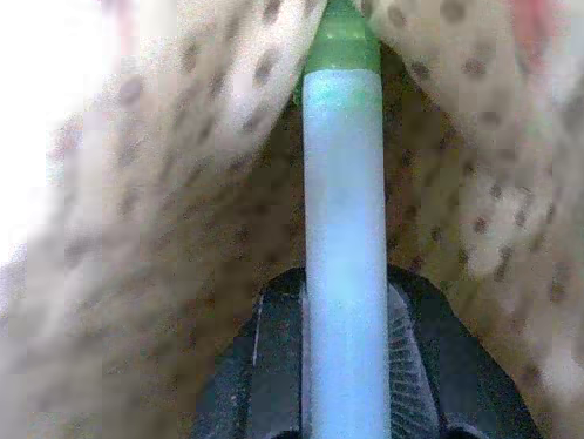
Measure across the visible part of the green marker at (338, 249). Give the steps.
Real span ≈ 1.4 cm
Edges: (306, 250), (386, 248)
Span in pixels = √((386 − 306)² + (250 − 248)²) = 80 px
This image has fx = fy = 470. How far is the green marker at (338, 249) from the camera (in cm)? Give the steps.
Depth = focal length × real span ÷ span in pixels = 470 × 1.4 ÷ 80 = 8.2 cm
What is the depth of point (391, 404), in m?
0.078
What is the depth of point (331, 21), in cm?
7.8
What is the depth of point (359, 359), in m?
0.077
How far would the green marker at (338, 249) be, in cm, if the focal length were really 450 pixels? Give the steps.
Depth = focal length × real span ÷ span in pixels = 450 × 1.4 ÷ 80 = 7.9 cm
